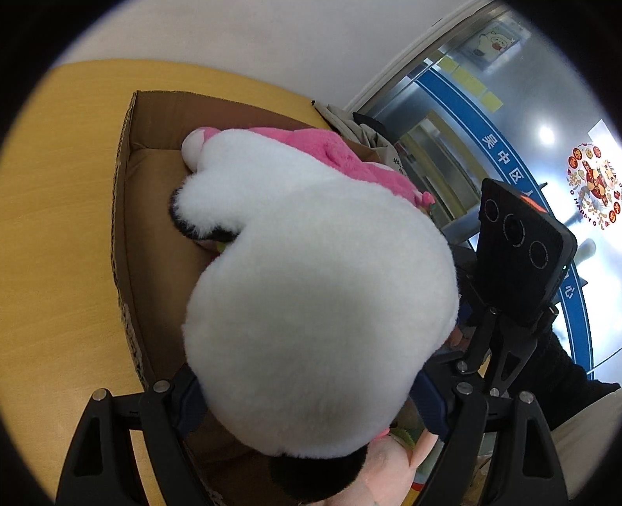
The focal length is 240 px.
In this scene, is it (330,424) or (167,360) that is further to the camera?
(167,360)

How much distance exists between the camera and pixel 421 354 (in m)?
0.076

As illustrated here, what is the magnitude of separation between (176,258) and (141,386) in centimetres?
11.1

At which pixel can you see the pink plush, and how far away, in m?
(311, 144), 0.231 m

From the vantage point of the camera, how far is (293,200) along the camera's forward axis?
0.085 meters

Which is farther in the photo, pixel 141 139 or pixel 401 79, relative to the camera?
pixel 401 79

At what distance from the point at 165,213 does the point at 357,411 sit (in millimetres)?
222

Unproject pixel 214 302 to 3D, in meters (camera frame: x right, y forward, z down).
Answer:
(-0.033, 0.076, 0.016)

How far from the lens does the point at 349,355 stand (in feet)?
0.227

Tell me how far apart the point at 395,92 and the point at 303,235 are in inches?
42.06

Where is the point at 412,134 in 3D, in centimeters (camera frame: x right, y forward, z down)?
(41.1, 83.4, -49.1)

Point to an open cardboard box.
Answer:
[123, 203]

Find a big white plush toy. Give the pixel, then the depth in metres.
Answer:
[319, 305], 0.070 metres

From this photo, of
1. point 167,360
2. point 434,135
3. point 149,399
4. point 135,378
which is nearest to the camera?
point 149,399

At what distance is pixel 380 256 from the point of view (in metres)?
0.076

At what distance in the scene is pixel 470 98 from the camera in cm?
61.8

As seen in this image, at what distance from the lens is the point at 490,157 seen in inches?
24.83

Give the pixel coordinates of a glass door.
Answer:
[506, 117]

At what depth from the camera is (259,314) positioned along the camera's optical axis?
7.1cm

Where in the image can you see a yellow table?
(49, 234)

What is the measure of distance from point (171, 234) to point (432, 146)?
0.939 m

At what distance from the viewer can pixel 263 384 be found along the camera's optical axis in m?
0.069
